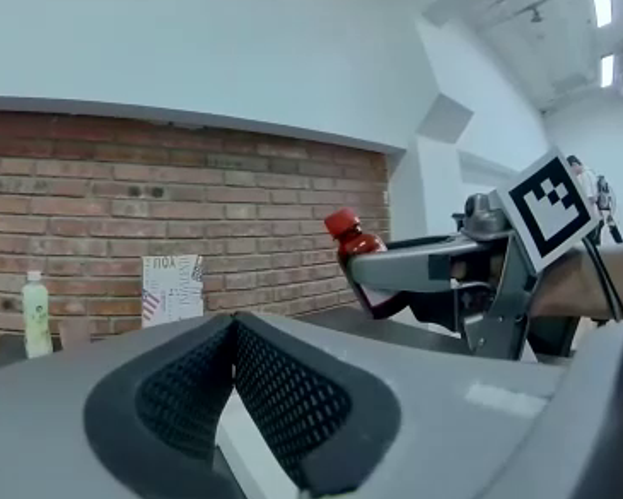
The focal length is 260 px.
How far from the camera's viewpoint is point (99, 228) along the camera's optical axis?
0.604 m

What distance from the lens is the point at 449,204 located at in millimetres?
1324

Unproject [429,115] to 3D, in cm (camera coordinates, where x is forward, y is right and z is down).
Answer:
(109.8, 57.9, -58.2)

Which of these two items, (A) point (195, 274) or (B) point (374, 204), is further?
(B) point (374, 204)

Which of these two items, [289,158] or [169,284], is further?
[289,158]

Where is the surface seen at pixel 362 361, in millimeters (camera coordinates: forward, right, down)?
(81, 16, 34)

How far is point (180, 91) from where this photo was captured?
57.9 cm

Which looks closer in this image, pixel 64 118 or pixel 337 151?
pixel 64 118

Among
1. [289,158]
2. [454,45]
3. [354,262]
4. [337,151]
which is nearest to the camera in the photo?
[354,262]

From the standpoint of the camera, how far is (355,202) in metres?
1.200

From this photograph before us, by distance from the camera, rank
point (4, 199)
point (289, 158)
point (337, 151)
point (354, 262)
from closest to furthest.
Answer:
point (354, 262), point (4, 199), point (289, 158), point (337, 151)

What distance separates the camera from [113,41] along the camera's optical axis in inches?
17.10

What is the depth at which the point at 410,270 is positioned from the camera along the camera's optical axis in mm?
217

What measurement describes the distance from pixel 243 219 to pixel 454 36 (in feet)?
8.181

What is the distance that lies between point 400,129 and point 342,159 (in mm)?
339

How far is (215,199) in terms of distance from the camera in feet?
2.674

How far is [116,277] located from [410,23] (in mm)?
1680

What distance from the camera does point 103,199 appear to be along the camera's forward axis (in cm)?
59.9

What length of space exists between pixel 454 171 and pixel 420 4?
3.064 feet

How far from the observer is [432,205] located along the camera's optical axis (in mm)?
1230

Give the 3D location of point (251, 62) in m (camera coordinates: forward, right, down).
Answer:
(0.705, -0.174, -0.628)

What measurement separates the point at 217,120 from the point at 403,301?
728 millimetres

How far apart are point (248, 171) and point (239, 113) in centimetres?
22.9
